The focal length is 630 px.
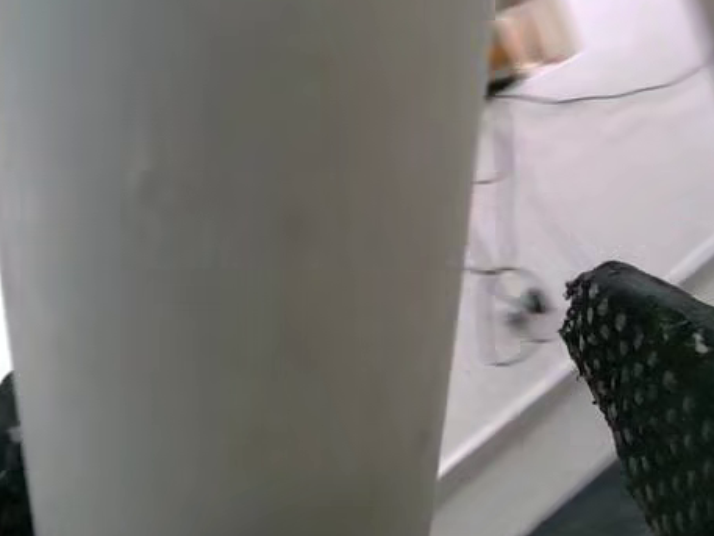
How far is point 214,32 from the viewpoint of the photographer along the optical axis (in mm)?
42

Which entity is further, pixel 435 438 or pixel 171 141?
pixel 435 438

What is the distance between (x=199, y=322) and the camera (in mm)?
49

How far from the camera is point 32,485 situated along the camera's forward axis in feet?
0.19

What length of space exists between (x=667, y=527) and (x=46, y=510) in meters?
0.07

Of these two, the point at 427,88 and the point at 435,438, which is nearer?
the point at 427,88

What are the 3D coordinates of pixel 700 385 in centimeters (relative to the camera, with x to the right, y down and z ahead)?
(3.9, 1.3, 7.4)

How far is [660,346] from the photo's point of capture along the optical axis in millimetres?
82

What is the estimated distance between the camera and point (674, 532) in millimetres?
76

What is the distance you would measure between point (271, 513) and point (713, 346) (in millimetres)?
55

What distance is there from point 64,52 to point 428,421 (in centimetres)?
4.6

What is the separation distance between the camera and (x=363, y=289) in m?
0.05

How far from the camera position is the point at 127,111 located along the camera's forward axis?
0.135 ft

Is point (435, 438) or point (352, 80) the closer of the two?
point (352, 80)

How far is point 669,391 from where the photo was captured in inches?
3.06

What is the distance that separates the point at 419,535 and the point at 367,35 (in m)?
0.05

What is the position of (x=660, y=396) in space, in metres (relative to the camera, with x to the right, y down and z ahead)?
(0.037, 0.015, 0.079)

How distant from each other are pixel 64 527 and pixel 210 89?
4.2cm

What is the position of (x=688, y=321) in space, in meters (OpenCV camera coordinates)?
(0.041, 0.007, 0.081)

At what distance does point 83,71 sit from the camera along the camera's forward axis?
4.1 centimetres
